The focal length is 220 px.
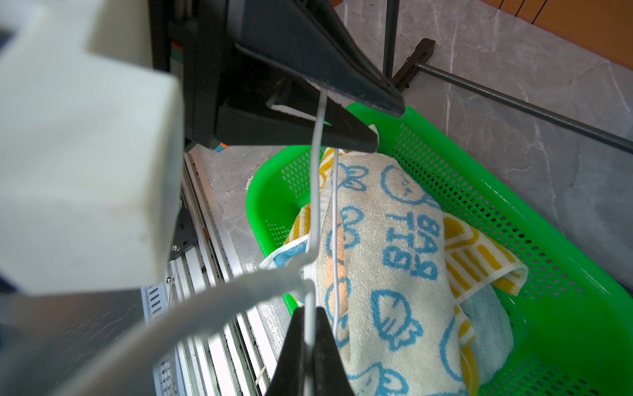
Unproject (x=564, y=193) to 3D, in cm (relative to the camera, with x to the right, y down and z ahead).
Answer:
(36.1, 0.0, 31.3)

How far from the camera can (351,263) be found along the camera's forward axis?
0.184 metres

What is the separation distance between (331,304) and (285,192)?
0.196 meters

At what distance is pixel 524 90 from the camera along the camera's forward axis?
1.267ft

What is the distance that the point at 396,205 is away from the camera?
203mm

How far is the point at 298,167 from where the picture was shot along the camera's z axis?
13.55 inches

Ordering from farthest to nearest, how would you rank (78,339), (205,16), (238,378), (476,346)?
(78,339) → (238,378) → (476,346) → (205,16)

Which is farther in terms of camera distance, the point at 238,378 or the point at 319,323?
the point at 238,378

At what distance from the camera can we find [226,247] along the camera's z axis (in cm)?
40.0

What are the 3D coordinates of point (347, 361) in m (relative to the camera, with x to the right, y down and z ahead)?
(0.028, 0.116, 0.165)

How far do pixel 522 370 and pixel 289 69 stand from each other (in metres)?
0.354

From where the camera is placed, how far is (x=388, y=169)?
0.760 feet

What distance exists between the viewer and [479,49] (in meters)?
0.441

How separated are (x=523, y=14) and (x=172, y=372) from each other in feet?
2.854

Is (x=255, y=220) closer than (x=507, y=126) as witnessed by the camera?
Yes

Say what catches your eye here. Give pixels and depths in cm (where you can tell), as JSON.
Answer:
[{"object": "hanger", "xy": [314, 191]}, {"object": "basket", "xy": [480, 191], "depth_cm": 25.6}, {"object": "towels", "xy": [394, 274], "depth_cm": 17.5}]

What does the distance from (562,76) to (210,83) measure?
577 millimetres

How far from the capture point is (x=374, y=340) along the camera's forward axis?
0.167 metres
